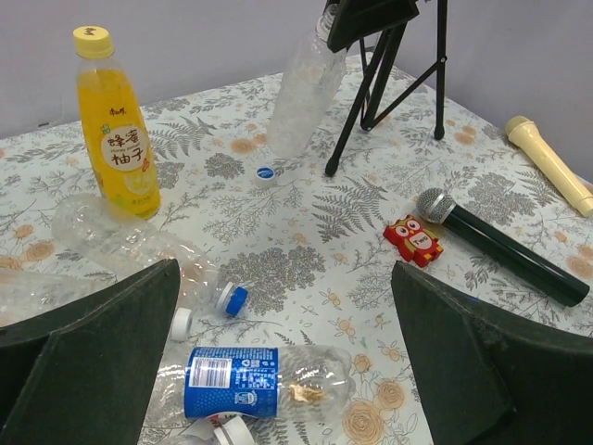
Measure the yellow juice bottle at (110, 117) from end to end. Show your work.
Physical size ≈ 20.6 cm
Edges: (88, 26), (135, 214)
Size in the image = sqrt((135 - 88)^2 + (214 - 26)^2) = 194 px
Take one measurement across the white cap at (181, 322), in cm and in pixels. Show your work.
Physical size ≈ 3.0 cm
Edges: (178, 340), (185, 308)
Size in the image = sqrt((185 - 178)^2 + (340 - 308)^2) = 33 px
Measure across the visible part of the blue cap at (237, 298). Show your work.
Physical size ≈ 2.9 cm
Edges: (230, 314), (243, 288)
Size in the image = sqrt((243 - 230)^2 + (314 - 288)^2) = 29 px
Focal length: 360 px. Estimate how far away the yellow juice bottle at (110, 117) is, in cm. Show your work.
Depth = focal length * physical size / size in the image = 360 * 20.6 / 194 = 38.2 cm
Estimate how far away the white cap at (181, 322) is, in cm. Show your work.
Depth = focal length * physical size / size in the image = 360 * 3.0 / 33 = 32.7 cm
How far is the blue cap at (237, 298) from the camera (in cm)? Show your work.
Depth = focal length * physical size / size in the image = 360 * 2.9 / 29 = 36.0 cm
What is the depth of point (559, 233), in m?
0.56
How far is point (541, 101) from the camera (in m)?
0.71
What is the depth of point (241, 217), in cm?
48.9
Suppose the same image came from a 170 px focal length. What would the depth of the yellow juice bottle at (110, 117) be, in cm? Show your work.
Depth = focal length * physical size / size in the image = 170 * 20.6 / 194 = 18.1 cm
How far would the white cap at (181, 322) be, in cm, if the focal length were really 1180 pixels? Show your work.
Depth = focal length * physical size / size in the image = 1180 * 3.0 / 33 = 107.3 cm
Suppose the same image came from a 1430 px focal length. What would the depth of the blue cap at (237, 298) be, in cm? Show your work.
Depth = focal length * physical size / size in the image = 1430 * 2.9 / 29 = 143.0 cm
